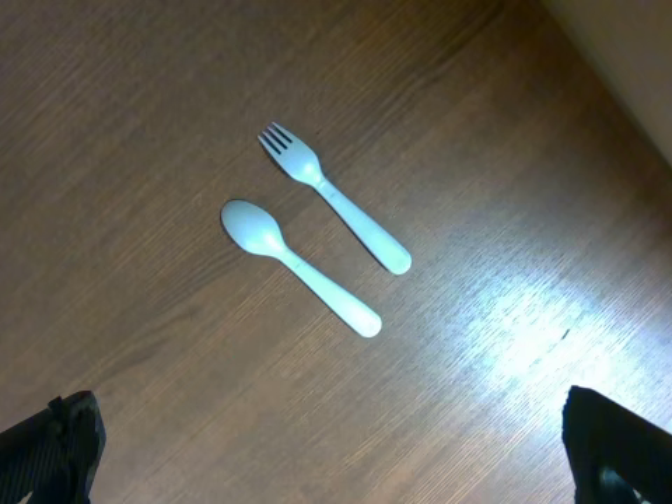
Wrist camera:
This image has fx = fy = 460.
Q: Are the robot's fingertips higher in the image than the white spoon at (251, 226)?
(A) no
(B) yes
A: A
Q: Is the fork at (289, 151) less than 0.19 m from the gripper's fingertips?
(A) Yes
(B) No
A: B
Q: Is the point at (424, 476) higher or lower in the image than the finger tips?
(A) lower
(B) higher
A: A
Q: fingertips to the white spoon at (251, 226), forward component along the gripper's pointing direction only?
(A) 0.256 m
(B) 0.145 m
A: A
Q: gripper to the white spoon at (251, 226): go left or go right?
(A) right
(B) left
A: B
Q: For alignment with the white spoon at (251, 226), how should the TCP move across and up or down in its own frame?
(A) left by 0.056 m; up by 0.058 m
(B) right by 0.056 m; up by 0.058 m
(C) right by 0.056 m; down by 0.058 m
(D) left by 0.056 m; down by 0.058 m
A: D
